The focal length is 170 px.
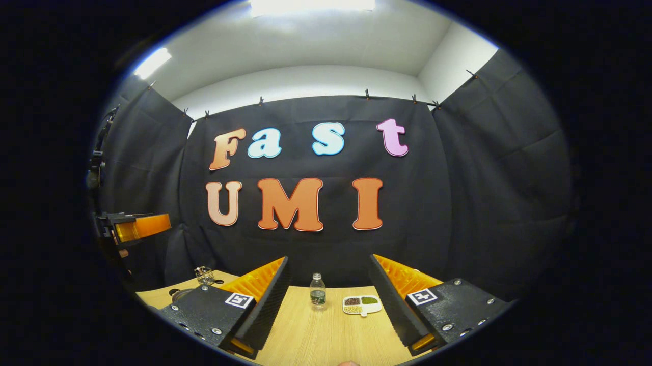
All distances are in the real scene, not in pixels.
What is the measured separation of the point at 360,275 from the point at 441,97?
2166mm

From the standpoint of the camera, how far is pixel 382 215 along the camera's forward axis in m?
0.80

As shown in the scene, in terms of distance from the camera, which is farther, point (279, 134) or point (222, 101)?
point (222, 101)

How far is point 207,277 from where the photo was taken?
19.29 inches

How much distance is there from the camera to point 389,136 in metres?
0.91

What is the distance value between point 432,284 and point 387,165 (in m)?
0.86

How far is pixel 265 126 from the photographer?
930mm

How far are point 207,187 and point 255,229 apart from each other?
1.456ft

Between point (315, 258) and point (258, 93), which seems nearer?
point (315, 258)

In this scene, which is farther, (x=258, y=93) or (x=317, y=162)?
(x=258, y=93)

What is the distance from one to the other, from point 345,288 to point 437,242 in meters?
0.60

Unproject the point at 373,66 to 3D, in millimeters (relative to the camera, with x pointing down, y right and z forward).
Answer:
(-1844, 619, 1551)

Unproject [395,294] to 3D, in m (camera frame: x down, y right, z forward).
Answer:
(0.079, 0.044, 0.076)

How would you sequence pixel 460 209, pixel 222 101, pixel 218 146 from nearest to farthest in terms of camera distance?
pixel 460 209
pixel 218 146
pixel 222 101

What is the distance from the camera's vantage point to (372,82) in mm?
1501

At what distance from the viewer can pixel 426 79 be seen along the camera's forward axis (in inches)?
58.05

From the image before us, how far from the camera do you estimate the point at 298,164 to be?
87.9 cm

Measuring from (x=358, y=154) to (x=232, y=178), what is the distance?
759mm

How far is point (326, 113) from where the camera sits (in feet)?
3.20

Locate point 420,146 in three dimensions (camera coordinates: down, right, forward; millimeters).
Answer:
(-290, 596, 894)

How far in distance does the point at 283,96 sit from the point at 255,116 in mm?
306

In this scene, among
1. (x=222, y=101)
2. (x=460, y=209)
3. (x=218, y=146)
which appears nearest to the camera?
(x=460, y=209)

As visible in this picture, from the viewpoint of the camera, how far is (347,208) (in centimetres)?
81.9
